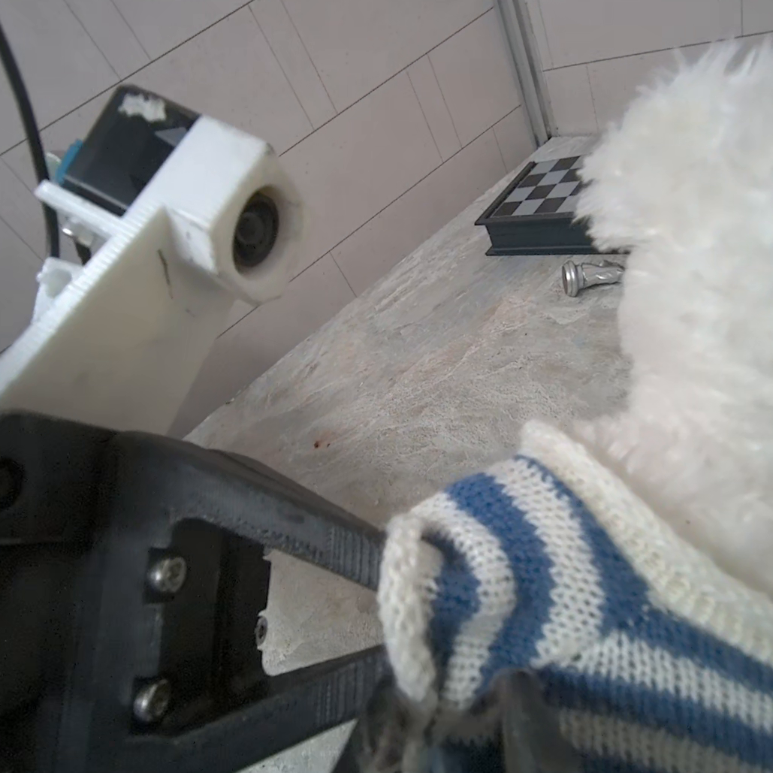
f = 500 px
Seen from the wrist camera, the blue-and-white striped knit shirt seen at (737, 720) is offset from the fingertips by 5 cm to the right.
